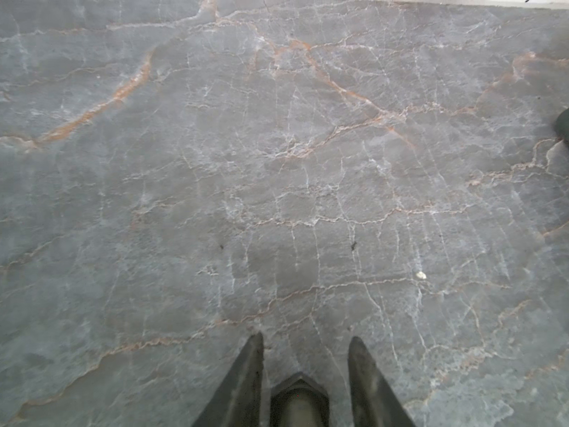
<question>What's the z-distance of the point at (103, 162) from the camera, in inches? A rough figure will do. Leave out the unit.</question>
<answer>5</answer>
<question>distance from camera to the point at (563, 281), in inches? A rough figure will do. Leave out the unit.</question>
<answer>5</answer>
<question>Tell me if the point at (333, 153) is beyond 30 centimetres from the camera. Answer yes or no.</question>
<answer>No</answer>
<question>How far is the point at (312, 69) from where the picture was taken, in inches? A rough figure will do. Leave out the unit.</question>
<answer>6</answer>
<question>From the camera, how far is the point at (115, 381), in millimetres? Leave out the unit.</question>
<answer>107</answer>
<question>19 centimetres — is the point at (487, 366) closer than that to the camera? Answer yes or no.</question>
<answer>Yes</answer>
